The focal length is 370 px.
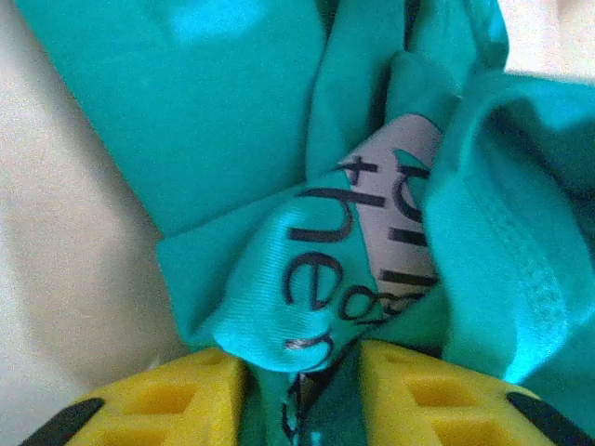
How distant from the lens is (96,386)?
0.078 meters

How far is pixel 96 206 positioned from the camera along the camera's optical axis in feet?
0.251

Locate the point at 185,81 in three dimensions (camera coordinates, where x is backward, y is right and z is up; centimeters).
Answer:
(-8.6, -2.7, 3.3)

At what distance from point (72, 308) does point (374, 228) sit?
66mm

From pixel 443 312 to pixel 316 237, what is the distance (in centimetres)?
3.1

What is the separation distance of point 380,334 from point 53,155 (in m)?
0.078

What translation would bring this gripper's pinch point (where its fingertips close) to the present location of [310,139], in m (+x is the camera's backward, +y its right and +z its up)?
(-0.008, 0.002, 0.058)

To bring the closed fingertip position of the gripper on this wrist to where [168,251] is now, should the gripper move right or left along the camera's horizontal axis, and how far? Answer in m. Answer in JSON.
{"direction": "left", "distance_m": 0.029}

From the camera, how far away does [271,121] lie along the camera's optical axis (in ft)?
0.332

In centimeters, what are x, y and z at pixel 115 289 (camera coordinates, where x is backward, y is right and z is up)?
(-8.0, -4.0, -1.5)

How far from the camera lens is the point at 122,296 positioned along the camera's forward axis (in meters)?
0.081

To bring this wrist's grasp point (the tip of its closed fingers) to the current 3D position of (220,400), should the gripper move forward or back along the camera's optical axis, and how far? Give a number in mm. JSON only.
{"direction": "back", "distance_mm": 30}

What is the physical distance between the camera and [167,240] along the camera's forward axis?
79 mm

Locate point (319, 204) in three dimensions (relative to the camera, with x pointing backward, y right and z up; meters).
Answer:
(-0.079, 0.005, 0.004)

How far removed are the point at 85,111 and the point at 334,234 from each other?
0.187 ft

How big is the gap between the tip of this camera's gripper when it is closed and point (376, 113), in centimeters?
7.3

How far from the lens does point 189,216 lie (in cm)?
8.8

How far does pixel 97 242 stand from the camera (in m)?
0.077

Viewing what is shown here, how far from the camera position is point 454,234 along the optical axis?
72 millimetres

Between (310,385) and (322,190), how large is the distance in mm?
43

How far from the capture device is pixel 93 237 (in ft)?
0.251
